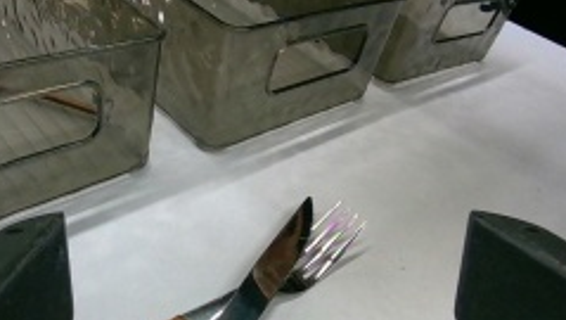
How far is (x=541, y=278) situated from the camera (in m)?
0.083

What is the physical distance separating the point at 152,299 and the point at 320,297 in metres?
0.075

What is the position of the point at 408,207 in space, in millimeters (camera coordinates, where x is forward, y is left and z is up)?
(300, -70, -28)

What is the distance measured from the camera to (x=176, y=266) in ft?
0.730

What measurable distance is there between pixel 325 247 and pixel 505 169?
16.7 centimetres

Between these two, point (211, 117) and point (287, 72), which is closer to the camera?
point (211, 117)

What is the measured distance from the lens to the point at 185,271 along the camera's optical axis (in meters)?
0.222

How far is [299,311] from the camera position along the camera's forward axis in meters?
0.221

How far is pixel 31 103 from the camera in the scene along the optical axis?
0.284 meters

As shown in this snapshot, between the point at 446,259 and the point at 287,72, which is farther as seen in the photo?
the point at 287,72

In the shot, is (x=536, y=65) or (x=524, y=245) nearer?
(x=524, y=245)

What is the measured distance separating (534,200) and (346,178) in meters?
0.124

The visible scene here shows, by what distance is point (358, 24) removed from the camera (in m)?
0.322

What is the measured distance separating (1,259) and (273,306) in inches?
6.27

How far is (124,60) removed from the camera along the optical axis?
0.708 ft

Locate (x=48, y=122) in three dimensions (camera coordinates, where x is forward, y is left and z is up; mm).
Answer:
(275, 130, 21)

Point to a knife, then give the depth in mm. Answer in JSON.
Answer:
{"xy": [259, 280], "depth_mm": 216}

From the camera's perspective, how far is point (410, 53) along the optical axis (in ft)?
1.313

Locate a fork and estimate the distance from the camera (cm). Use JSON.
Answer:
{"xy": [330, 240], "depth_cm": 26.2}
